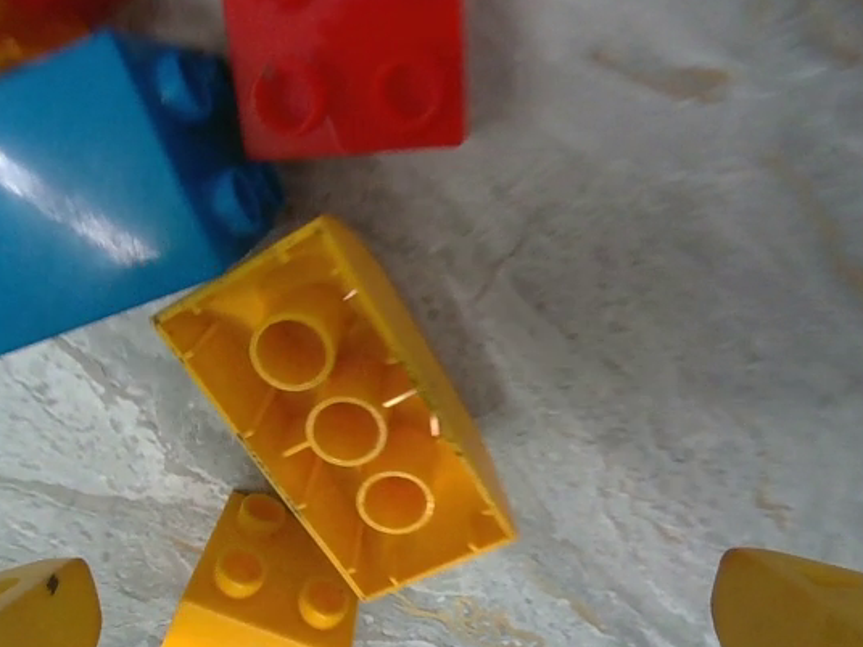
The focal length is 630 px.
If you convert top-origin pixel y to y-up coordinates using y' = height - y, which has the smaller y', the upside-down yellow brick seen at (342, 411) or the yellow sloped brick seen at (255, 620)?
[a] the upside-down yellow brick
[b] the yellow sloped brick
[b]
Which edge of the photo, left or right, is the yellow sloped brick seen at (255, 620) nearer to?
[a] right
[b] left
[b]
